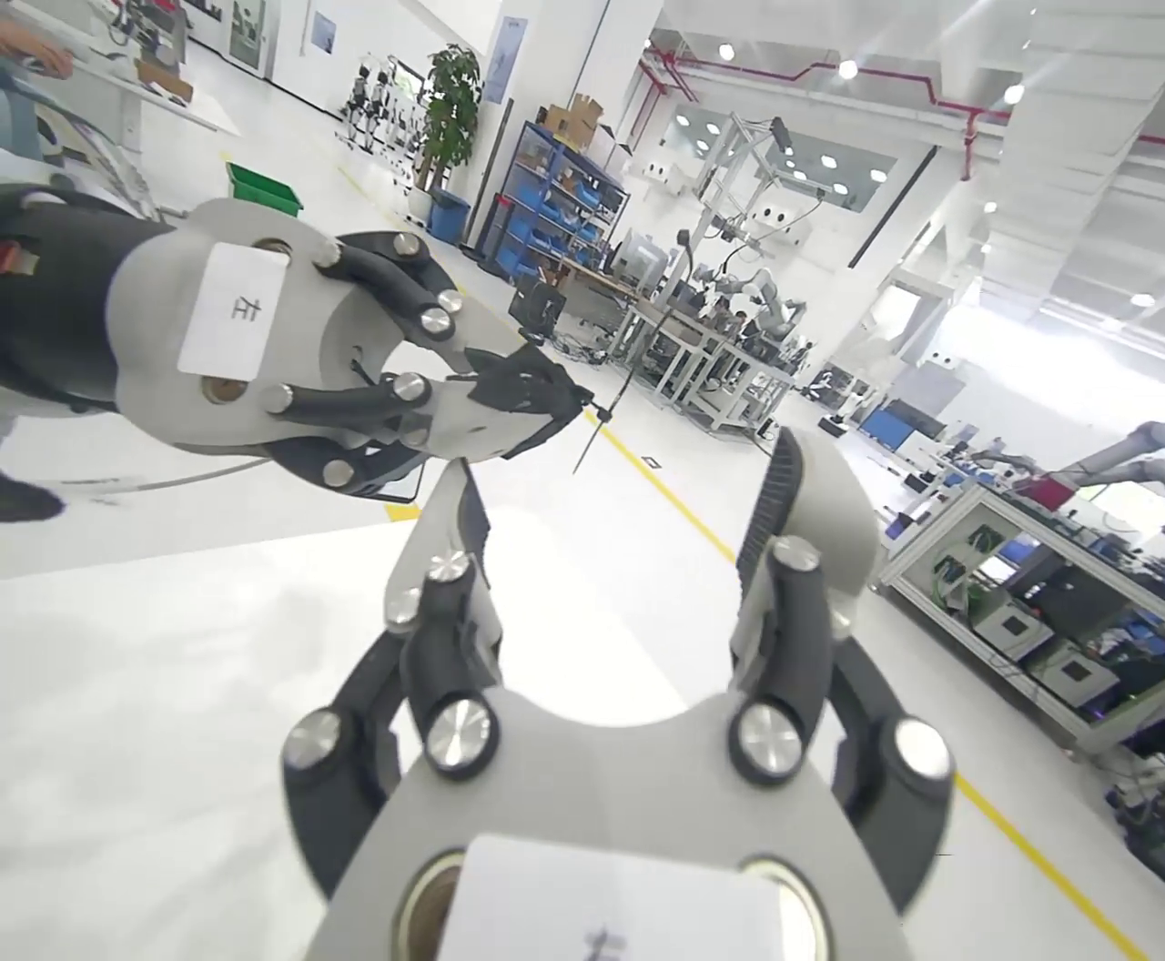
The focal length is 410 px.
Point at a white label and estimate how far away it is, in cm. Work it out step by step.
Position in the image: (228, 331)
Endpoints: (216, 376), (250, 247)
Apparent span = √((250 − 216)² + (376 − 247)²) = 133 px
True span ≈ 3.9 cm
Distance from the camera = focal length × true span ÷ apparent span = 410 × 3.9 ÷ 133 = 12.0 cm
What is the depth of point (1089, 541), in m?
2.584
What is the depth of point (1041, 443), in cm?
468.0
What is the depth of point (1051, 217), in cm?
423.3
